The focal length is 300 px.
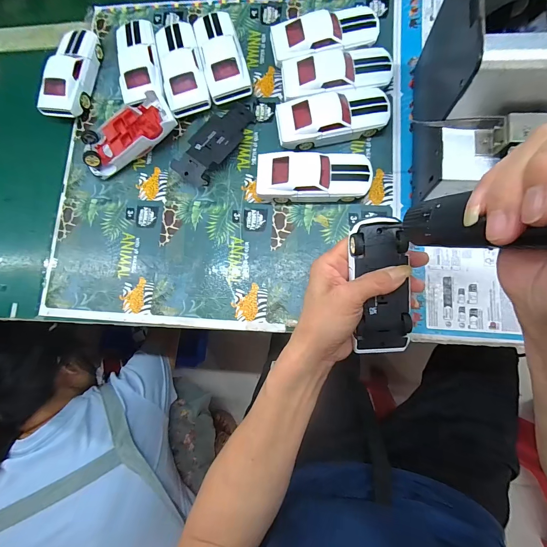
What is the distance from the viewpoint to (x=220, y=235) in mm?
365

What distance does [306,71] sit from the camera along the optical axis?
354mm

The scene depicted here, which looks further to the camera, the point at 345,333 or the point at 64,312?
the point at 64,312

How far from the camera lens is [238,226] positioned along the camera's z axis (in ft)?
1.197

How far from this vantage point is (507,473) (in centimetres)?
44.0

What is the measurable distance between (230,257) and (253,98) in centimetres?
21.2

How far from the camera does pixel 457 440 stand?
464mm

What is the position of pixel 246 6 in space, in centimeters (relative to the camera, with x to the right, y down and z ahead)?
(-3.8, -36.8, 41.0)

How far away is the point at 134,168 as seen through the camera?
39.1cm

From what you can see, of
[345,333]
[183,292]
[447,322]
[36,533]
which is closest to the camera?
[345,333]

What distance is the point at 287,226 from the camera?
1.173 feet

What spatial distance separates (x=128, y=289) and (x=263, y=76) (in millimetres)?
327

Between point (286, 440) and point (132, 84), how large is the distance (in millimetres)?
457

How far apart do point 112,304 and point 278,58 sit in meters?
0.365

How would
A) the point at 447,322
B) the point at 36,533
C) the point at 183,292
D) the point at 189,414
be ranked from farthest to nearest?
the point at 189,414 → the point at 36,533 → the point at 183,292 → the point at 447,322

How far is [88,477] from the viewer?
50.3 centimetres

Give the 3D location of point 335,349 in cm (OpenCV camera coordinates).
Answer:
(5.7, 7.0, 27.4)

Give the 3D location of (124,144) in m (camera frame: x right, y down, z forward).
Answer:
(-0.183, -0.159, 0.365)

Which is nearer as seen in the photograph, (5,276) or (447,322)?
(447,322)

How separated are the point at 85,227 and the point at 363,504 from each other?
1.608 ft

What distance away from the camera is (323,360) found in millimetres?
278

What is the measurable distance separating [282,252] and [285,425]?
0.186 metres
